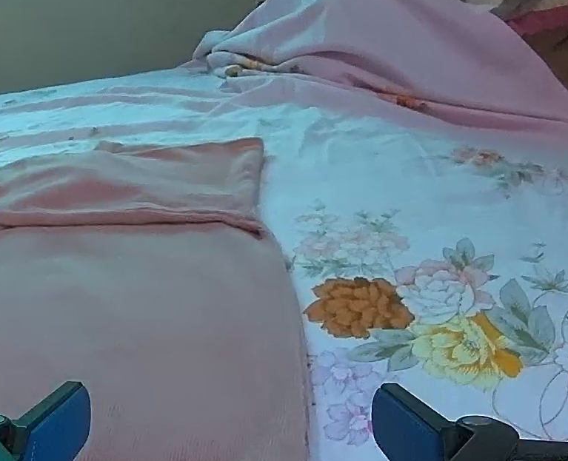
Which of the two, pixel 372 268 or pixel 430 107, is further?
pixel 430 107

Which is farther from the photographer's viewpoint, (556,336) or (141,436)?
(556,336)

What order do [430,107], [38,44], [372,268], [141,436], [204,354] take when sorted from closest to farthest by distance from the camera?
[141,436]
[204,354]
[372,268]
[430,107]
[38,44]

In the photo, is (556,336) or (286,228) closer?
(556,336)

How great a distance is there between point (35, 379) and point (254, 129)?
0.47 metres

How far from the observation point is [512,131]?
0.68 metres

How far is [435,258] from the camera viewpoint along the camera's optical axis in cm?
38.6

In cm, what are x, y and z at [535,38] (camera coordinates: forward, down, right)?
(77.3, -30.2, 39.9)

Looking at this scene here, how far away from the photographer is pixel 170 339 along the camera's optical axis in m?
0.29

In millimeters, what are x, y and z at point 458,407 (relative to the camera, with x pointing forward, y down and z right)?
(249, 83, 85)

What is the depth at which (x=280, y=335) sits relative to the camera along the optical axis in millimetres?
298

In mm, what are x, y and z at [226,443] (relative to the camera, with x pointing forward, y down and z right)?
(222, 90, -23)

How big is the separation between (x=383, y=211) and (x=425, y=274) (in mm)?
106

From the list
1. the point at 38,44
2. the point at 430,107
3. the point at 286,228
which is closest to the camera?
the point at 286,228

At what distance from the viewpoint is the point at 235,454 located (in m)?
0.22

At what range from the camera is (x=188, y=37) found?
1.91 meters

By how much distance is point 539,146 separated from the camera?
24.69 inches

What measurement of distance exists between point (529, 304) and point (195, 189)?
0.30 m

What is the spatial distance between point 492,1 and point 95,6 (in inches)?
60.05

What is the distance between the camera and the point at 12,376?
0.851 ft

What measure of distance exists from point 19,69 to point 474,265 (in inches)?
75.81

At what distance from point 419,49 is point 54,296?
24.23 inches

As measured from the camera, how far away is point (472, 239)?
410 millimetres
